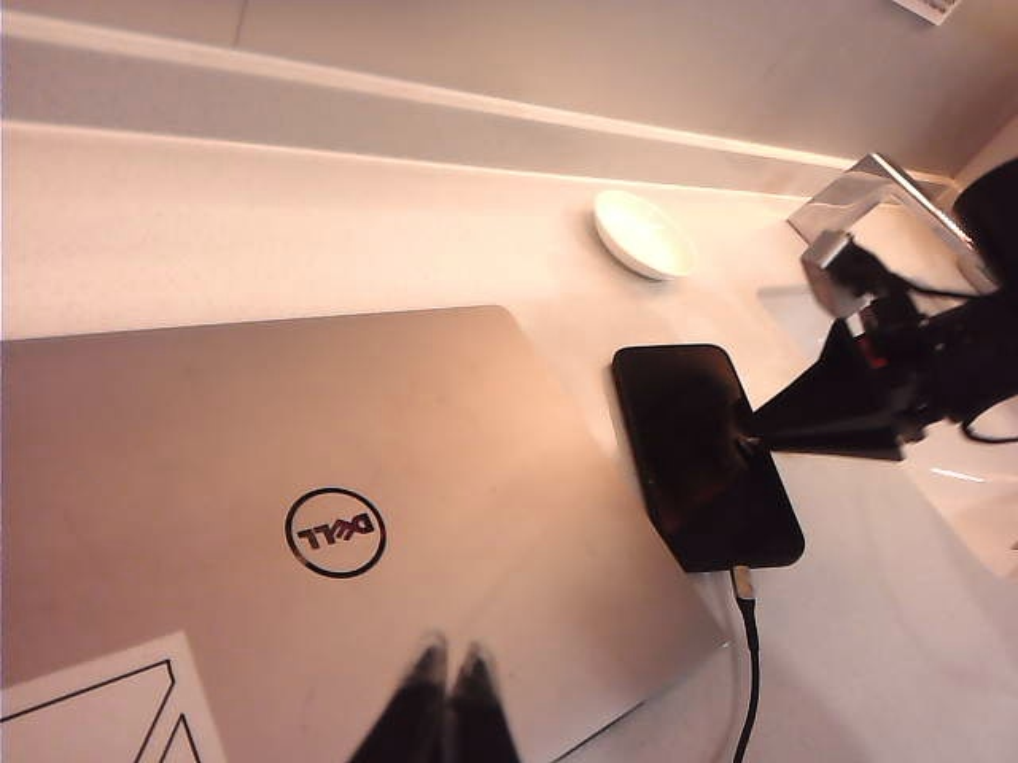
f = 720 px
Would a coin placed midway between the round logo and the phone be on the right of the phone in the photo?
No

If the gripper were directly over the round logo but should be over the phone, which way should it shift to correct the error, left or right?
Right

